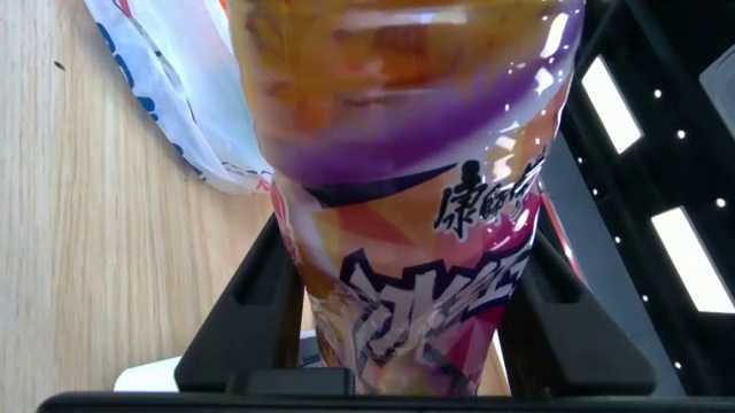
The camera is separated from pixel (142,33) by 7.4 inches.
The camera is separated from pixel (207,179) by 9.5 inches.
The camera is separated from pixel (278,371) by 2.4 inches.
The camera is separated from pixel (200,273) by 8.3 inches.
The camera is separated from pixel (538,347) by 2.9 inches.
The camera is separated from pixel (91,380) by 5.2 inches.
